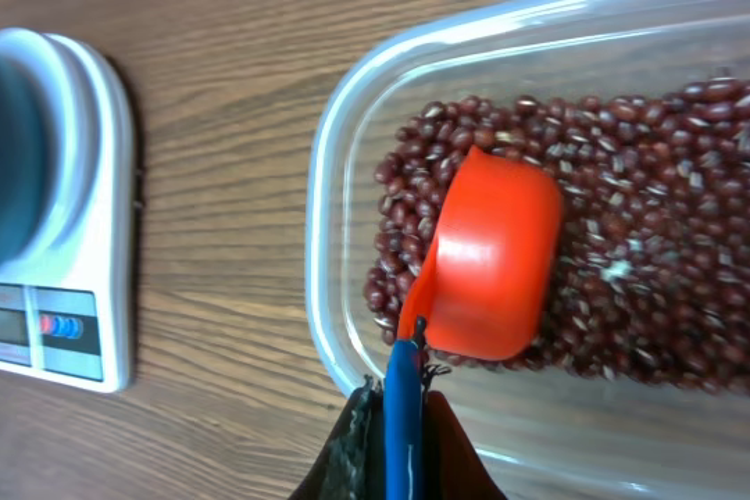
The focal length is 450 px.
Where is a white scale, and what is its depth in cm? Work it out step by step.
Location: (50, 303)
Edge pixels: (50, 381), (60, 36)
Span in the image = sqrt((60 - 50)**2 + (381 - 36)**2) = 345 px
Real span ~ 21.5 cm
Distance = focal length * real span / span in the image = 450 * 21.5 / 345 = 28.0 cm
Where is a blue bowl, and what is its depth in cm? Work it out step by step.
Location: (7, 124)
Edge pixels: (9, 65), (9, 259)
Span in the image = 259 - 65 = 194 px
Real span ~ 10.5 cm
Distance = focal length * real span / span in the image = 450 * 10.5 / 194 = 24.4 cm
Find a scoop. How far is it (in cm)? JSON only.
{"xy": [489, 314], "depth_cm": 13.2}
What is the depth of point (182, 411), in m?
0.258
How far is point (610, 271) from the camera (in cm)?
14.7
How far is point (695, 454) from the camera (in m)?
0.157
